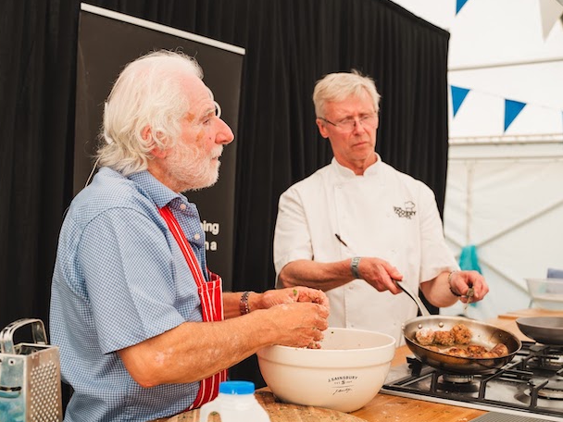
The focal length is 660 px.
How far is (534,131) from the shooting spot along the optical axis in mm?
8869

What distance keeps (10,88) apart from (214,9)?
4.90 ft

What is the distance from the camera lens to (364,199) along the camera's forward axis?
11.2 feet

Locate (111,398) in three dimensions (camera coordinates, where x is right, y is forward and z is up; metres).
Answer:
(-0.41, 1.56, -0.46)

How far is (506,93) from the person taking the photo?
304 inches

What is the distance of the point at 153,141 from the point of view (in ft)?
5.73

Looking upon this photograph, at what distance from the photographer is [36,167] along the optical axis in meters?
2.70

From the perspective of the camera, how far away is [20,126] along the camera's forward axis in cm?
264

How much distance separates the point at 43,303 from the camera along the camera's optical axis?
9.21 ft

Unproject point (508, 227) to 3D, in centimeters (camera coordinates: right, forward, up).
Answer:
(306, 927, -23)

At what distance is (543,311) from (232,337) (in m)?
3.51

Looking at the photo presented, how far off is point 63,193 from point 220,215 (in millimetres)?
882

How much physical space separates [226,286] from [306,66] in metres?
1.76

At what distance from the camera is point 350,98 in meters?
3.27

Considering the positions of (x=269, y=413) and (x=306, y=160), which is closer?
(x=269, y=413)

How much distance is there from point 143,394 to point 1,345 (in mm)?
640

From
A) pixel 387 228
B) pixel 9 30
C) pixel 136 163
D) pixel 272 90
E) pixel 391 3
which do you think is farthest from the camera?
pixel 391 3

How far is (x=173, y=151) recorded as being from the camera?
177 cm

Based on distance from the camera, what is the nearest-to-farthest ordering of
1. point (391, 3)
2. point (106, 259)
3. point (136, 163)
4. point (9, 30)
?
point (106, 259) < point (136, 163) < point (9, 30) < point (391, 3)

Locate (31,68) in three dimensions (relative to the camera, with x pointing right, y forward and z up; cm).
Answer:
(-103, 266, 59)

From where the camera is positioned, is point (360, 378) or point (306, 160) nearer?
point (360, 378)

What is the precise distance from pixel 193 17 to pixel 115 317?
247 cm
